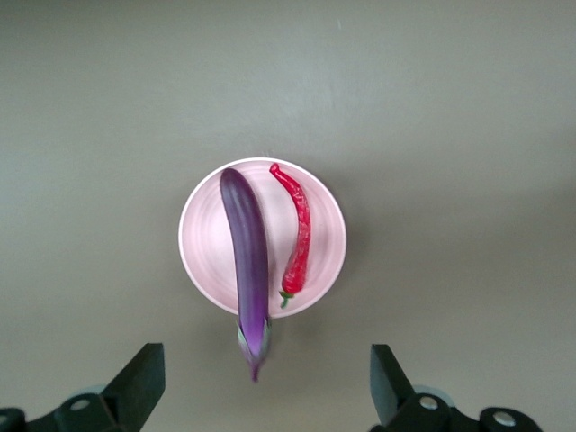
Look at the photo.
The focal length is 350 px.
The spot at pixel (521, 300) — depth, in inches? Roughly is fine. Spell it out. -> Eighteen inches
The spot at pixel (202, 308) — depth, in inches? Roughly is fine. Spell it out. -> Eighteen inches
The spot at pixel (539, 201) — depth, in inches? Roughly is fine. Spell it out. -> Seventeen inches
